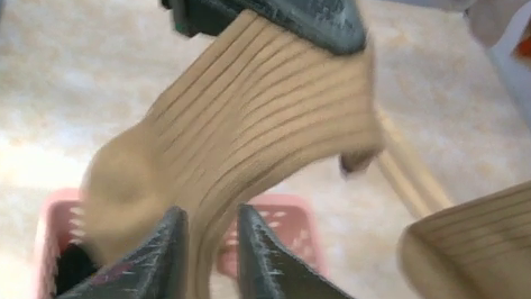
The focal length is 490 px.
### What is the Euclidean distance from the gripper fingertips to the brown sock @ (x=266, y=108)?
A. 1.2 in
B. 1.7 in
B

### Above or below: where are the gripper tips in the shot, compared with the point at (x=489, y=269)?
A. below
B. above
B

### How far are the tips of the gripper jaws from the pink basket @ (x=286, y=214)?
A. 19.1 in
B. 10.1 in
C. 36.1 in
B

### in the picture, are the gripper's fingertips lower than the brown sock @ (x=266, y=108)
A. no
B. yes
B

